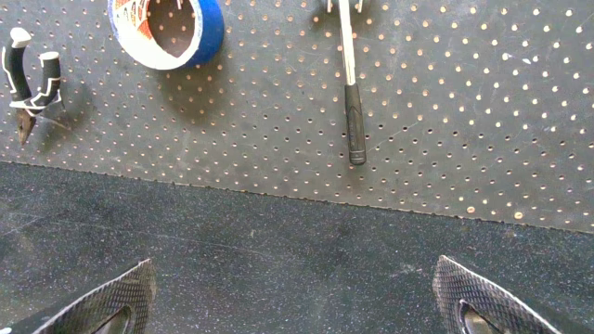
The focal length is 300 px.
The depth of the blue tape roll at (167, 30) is 324 millimeters.
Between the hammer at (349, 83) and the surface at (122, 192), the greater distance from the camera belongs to the surface at (122, 192).
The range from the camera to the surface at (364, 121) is 328 millimeters.
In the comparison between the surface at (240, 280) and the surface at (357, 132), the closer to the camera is the surface at (240, 280).
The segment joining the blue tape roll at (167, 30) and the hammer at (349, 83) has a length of 202 millimeters.
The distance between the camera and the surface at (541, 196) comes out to 326 millimeters.
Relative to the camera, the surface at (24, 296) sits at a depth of 259 millimeters.
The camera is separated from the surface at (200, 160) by 388 millimeters.
